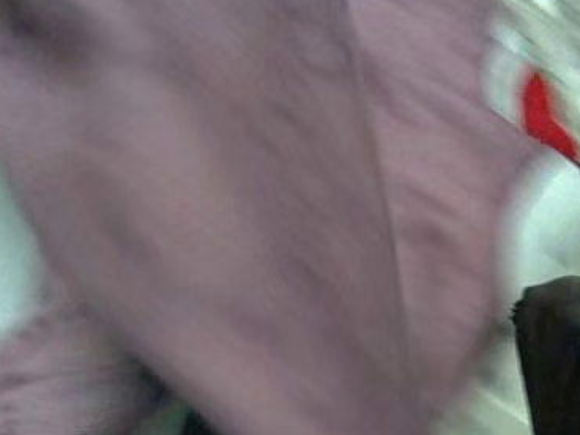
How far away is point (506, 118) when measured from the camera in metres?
0.208

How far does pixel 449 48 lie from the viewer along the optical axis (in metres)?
0.218

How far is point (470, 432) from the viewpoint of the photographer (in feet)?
0.473

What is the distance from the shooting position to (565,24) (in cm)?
30.3

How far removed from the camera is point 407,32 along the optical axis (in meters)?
0.214

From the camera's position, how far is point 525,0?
1.011ft

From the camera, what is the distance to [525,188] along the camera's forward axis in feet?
0.615

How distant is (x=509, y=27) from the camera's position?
28.9cm
